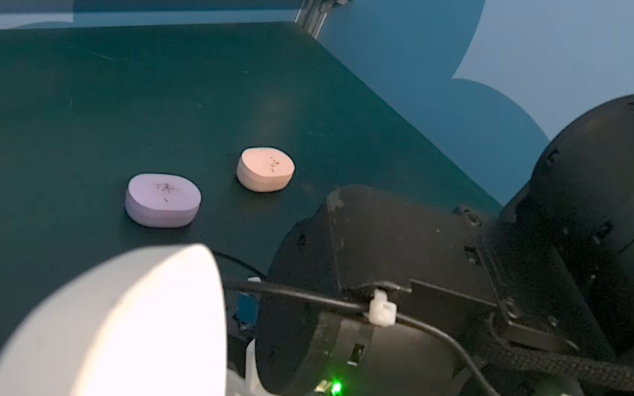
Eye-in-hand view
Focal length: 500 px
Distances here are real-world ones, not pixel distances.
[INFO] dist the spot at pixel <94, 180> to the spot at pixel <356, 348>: 34.1 cm.
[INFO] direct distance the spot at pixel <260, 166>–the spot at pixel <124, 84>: 17.0 cm.
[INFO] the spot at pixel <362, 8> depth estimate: 82.1 cm.
